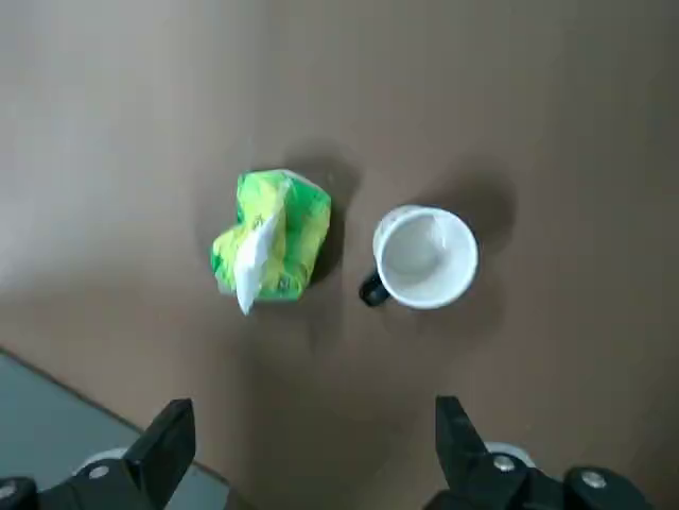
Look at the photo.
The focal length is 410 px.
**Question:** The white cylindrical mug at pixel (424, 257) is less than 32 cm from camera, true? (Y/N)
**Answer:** N

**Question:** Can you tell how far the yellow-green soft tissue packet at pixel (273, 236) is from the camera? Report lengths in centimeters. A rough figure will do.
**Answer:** Around 39 cm.

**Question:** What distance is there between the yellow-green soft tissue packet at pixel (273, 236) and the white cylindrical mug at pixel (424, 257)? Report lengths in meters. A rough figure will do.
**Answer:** That's roughly 0.18 m.

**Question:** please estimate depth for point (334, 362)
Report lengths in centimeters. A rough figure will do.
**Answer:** Looks like 50 cm.

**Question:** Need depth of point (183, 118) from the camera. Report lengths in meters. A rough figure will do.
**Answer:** Its depth is about 0.44 m.

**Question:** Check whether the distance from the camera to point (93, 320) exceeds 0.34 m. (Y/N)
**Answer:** Y

